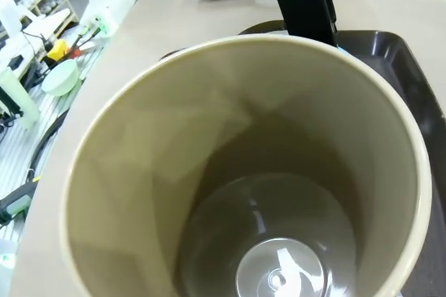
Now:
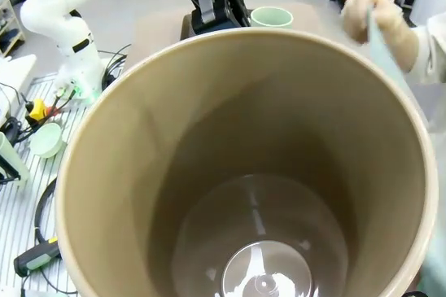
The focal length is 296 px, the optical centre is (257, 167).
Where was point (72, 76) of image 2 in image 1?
[97, 13]
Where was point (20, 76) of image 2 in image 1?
[50, 28]
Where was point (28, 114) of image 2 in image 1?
[46, 54]
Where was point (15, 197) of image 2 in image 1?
[20, 140]
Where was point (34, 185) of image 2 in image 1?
[41, 125]
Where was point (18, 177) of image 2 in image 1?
[19, 113]
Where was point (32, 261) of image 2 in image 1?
[12, 204]
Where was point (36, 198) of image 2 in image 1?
[39, 137]
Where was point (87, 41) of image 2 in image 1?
out of view
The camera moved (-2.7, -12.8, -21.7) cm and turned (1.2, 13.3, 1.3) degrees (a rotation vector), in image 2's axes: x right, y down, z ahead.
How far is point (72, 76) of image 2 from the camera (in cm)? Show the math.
Same point in image 1: (97, 13)
Lens distortion: too large to triangulate
Estimated depth ~ 77.3 cm
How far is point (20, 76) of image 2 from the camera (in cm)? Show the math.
Same point in image 1: (50, 28)
Lens distortion: too large to triangulate
Estimated depth ~ 84.7 cm
